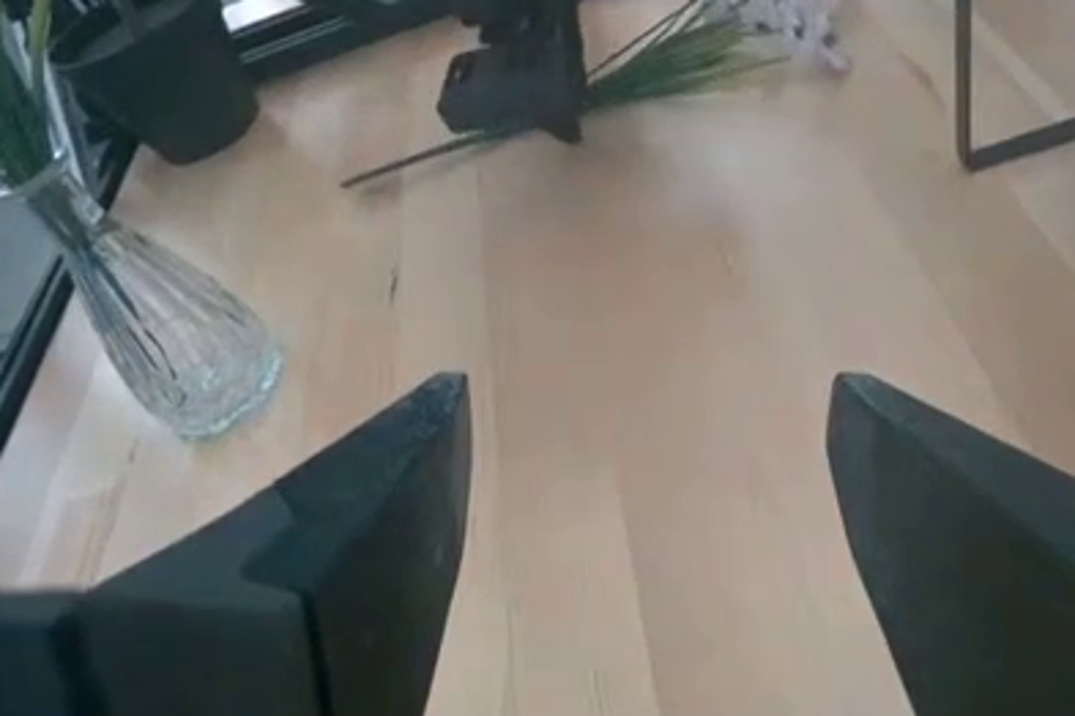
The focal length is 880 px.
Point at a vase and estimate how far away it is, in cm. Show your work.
Position in the image: (192, 351)
Opposite edges: (22, 183), (252, 413)
Size in the image = √((252 - 22)² + (413 - 183)²) = 325 px
Actual size ≈ 14.7 cm
Depth = focal length · actual size / size in the image = 880 · 14.7 / 325 = 39.8 cm
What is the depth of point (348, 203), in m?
0.534
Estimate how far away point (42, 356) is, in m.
0.526
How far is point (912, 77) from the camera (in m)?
0.449
